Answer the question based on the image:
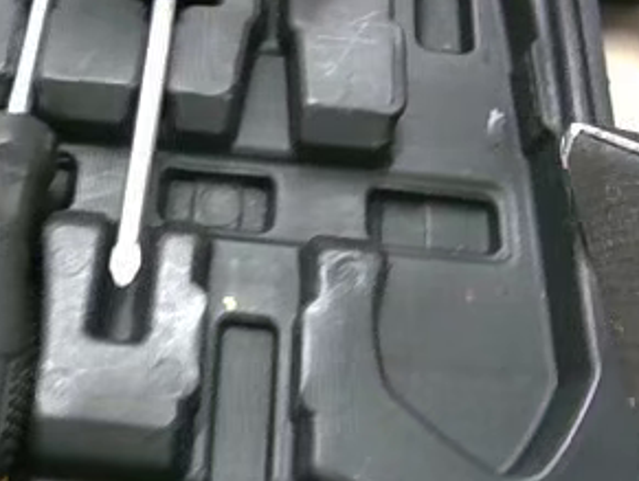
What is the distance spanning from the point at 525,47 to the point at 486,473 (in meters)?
0.10

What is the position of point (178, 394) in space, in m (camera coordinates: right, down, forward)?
(-0.024, 0.026, 0.147)

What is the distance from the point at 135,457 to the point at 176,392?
0.042 ft

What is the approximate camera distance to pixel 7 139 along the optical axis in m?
0.17

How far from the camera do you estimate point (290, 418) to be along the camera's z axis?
0.15 m

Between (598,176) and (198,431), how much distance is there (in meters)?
0.09

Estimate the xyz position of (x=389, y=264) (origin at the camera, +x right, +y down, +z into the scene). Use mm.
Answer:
(14, 5, 177)

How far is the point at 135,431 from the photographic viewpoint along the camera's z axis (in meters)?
0.14

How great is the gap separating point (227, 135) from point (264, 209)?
0.69 inches

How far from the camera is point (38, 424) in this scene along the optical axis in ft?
0.47

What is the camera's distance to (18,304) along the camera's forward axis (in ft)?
0.49

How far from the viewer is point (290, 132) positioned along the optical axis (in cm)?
18.3

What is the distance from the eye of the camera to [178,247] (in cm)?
16.2

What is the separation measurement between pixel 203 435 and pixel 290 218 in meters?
0.05

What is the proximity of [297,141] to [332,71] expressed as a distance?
0.02 meters

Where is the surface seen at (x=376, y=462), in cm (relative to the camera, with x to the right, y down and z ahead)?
(0.9, 3.8, 15.1)

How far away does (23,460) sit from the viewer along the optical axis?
144 millimetres

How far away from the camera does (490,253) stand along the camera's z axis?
18.1 centimetres
